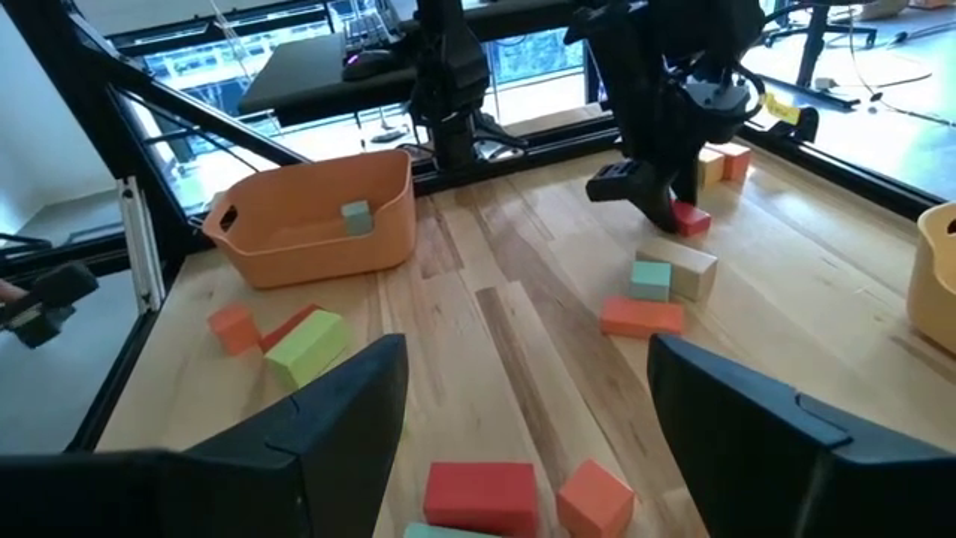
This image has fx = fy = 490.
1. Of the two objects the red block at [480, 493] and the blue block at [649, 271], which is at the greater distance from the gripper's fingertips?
blue block
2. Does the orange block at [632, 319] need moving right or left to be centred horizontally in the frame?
left
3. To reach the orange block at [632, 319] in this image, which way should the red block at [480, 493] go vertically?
up
